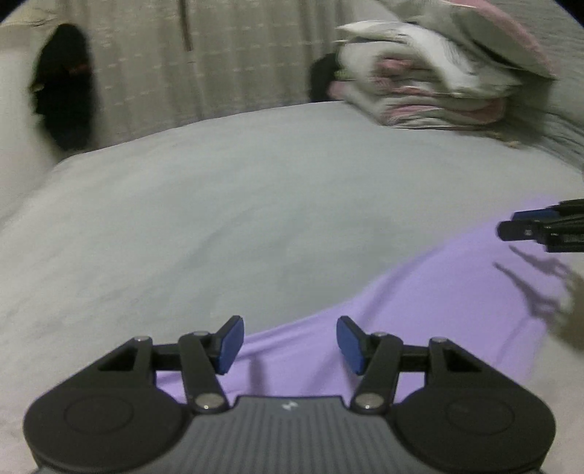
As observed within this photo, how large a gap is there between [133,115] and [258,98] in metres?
0.99

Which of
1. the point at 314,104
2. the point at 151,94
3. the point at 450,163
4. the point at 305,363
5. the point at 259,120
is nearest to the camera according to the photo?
the point at 305,363

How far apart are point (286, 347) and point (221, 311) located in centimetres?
6.6

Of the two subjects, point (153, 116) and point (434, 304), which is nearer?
point (434, 304)

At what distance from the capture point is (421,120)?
0.64 metres

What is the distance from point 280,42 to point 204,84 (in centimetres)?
64.5

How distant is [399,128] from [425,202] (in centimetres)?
45.5

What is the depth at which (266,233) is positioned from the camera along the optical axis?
11.84 inches

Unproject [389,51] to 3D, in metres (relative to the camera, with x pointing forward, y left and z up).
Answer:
(0.579, -0.280, 0.582)

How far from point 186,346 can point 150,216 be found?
0.35 m

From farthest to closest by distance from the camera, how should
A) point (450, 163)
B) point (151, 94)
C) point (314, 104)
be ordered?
point (151, 94) > point (314, 104) > point (450, 163)

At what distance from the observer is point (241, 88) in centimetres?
174.0

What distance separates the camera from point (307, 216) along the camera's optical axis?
321 millimetres

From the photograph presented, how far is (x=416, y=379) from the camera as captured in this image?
0.14 m

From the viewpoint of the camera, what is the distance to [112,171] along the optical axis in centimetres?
63.4

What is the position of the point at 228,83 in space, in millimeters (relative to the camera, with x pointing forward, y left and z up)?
(1696, 463, 1282)

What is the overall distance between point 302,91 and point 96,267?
2.03 m

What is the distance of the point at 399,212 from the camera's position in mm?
312

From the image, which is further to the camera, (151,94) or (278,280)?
(151,94)

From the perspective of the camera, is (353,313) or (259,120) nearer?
(353,313)

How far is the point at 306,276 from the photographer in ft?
0.79

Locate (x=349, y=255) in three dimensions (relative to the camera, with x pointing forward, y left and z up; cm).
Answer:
(25.8, -5.6, 0.1)

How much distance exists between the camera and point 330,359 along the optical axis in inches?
6.92
